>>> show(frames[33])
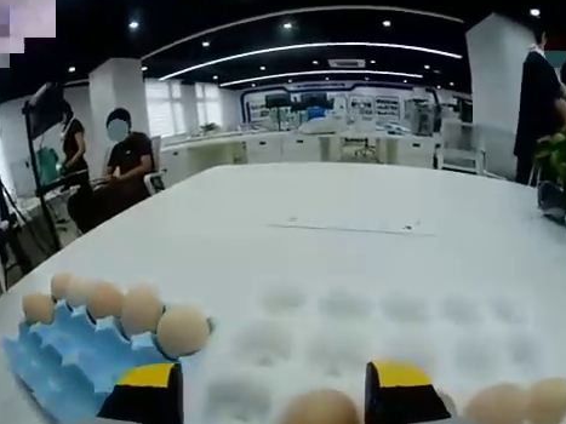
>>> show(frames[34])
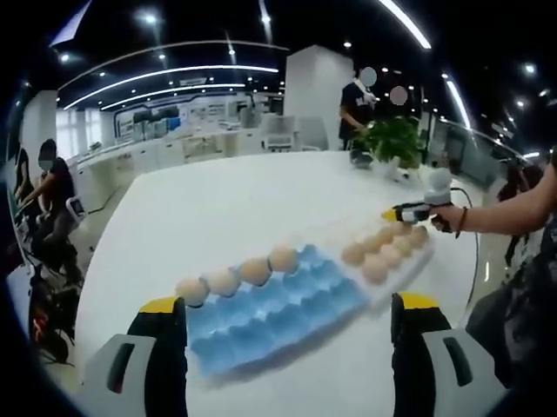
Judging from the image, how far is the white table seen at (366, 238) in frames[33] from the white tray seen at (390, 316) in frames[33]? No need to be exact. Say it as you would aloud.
Nineteen centimetres.
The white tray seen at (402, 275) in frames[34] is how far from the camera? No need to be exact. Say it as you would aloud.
Twenty-six centimetres.
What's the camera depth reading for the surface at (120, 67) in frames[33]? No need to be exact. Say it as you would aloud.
Three hundred twelve centimetres.
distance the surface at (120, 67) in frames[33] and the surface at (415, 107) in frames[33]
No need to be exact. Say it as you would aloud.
Four hundred forty-four centimetres.
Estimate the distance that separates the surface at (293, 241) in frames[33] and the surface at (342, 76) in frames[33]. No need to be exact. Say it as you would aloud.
Six hundred seventy-nine centimetres.
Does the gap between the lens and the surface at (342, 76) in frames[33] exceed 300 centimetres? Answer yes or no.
Yes.
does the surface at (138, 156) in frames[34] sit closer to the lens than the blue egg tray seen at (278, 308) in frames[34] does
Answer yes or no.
No.
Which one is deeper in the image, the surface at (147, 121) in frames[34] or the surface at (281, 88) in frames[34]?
The surface at (281, 88) in frames[34].
